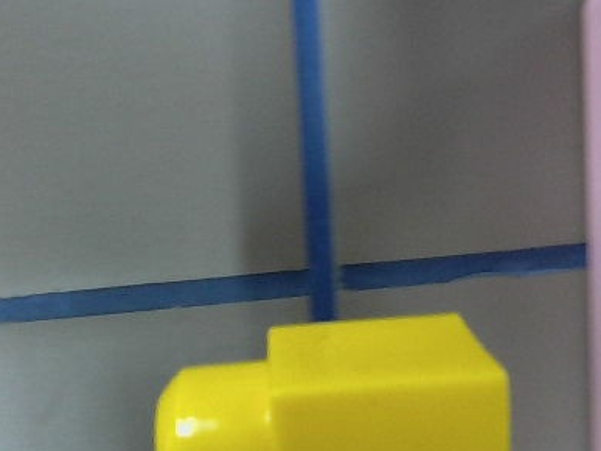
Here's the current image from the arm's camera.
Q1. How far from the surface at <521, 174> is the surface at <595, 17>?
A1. The distance is about 0.063 metres.

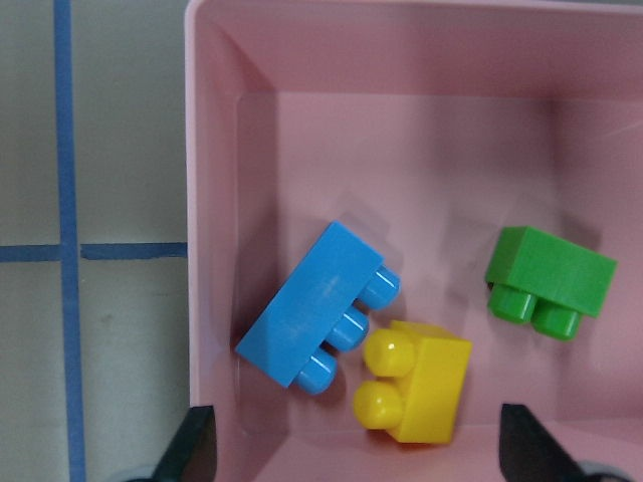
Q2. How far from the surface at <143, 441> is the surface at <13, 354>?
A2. The distance is about 0.096 metres.

